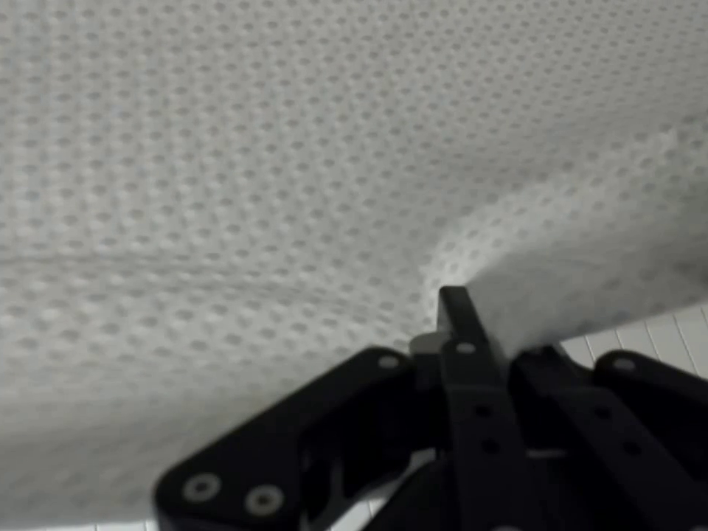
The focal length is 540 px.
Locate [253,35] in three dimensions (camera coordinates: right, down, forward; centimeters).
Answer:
(-4.5, -10.4, 24.7)

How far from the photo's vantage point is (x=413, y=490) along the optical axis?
86mm

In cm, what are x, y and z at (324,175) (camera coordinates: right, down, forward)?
(-1.2, -3.6, 21.8)

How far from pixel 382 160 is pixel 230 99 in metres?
0.071

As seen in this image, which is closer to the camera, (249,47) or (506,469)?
(506,469)

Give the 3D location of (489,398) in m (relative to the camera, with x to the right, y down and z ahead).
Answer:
(0.025, 0.025, 0.099)

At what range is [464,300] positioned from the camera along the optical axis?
0.154 metres

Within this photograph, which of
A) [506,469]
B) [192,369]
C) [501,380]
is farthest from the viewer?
[192,369]

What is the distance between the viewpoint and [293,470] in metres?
0.089

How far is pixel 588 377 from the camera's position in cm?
11.9

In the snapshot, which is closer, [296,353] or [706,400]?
[706,400]

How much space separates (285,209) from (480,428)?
0.457 ft

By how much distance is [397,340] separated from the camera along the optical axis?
0.188 m

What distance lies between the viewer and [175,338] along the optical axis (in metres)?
0.186

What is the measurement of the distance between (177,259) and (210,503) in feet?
0.436

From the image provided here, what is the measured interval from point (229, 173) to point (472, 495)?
6.72 inches

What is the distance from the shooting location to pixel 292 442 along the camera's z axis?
0.093 metres

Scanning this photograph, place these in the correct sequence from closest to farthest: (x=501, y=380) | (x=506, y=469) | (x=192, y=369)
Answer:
(x=506, y=469), (x=501, y=380), (x=192, y=369)

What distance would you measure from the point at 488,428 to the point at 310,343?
0.107 metres

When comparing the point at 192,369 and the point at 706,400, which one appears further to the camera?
the point at 192,369

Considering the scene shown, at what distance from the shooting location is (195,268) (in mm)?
200

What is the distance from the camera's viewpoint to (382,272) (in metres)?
0.202

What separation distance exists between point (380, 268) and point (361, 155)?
5.1 centimetres
